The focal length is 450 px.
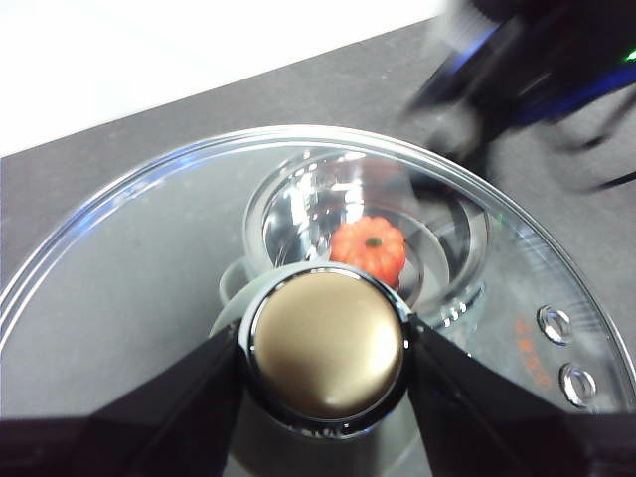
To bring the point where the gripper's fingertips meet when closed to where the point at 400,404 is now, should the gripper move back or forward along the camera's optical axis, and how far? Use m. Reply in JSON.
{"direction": "back", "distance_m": 0.017}

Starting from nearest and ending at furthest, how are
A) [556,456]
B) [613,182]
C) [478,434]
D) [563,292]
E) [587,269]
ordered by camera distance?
[556,456] < [478,434] < [563,292] < [587,269] < [613,182]

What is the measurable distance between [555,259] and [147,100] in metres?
0.771

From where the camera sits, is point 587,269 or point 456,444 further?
point 587,269

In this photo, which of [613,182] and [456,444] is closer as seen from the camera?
[456,444]

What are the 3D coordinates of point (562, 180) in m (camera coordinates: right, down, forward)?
(0.338, -0.083, 0.644)

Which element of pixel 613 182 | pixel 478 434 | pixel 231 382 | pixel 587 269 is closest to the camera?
pixel 478 434

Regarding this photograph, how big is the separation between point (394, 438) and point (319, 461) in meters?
0.021

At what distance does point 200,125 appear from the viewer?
773 millimetres

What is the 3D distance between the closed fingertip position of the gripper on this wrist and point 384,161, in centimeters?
10.5

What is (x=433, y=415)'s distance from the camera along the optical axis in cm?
10.1

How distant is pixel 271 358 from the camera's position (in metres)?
0.105

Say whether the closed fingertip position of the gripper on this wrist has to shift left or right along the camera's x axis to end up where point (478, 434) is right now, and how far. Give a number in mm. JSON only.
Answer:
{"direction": "right", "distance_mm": 27}

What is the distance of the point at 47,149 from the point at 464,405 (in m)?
0.852

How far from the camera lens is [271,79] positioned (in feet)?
2.786

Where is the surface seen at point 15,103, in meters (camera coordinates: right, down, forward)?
(-0.476, -0.208, 0.695)

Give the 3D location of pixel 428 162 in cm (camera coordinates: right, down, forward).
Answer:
(4.8, -3.6, 20.9)

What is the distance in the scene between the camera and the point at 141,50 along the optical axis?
2.402 feet

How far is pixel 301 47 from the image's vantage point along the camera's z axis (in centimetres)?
86.7

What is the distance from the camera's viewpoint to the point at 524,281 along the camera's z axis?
0.196 metres

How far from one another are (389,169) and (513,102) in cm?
13.8

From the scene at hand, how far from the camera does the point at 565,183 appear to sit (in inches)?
25.19

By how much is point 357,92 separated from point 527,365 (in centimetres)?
69.4

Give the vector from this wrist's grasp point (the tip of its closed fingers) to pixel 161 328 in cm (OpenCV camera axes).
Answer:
(-17.7, 7.0, 35.7)

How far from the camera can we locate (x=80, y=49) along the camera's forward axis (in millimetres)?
687

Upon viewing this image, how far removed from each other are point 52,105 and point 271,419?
0.787m

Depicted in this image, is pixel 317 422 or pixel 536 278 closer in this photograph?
pixel 317 422
